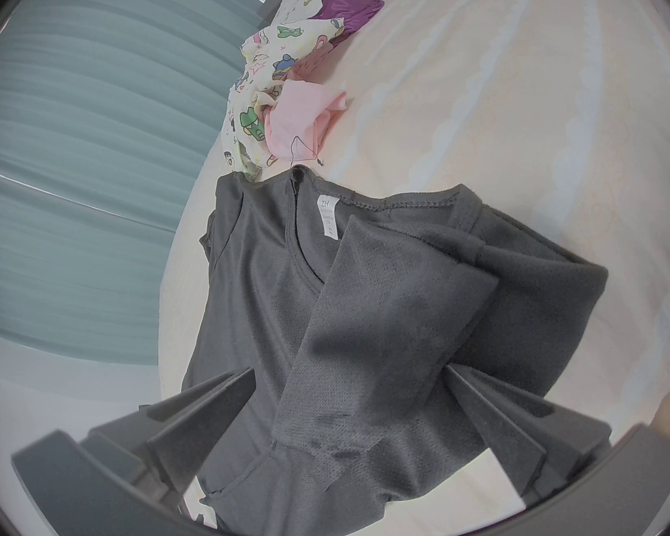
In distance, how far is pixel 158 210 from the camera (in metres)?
1.16

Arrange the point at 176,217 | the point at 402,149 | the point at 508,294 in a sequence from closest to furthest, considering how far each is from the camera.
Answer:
the point at 508,294, the point at 402,149, the point at 176,217

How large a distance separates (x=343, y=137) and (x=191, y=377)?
1.447ft

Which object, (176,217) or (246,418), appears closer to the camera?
(246,418)

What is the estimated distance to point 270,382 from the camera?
15.9 cm

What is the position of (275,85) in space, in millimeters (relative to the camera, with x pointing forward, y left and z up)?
(200, 75, 221)

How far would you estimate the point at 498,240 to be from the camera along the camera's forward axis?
0.08 meters

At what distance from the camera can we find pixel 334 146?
0.18 meters

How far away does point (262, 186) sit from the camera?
9.26 inches

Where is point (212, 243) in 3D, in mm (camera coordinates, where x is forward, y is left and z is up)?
(319, 203, 40)

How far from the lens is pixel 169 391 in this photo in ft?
1.71

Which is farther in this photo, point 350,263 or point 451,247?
point 350,263

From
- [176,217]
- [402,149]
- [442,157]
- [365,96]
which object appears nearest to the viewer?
[442,157]

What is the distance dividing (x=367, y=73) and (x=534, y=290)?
0.835 feet

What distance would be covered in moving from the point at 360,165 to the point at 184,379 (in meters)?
0.46

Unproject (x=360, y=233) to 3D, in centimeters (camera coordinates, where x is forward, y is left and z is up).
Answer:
(11.2, -1.4, 1.9)

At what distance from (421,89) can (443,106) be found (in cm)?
3.4

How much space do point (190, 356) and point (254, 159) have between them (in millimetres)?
395

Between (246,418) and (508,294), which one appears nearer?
(508,294)

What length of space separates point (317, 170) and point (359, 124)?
58 mm

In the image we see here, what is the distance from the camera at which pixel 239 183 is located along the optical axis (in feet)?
0.82

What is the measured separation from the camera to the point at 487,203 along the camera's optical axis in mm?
86

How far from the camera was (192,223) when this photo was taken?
61.7 cm
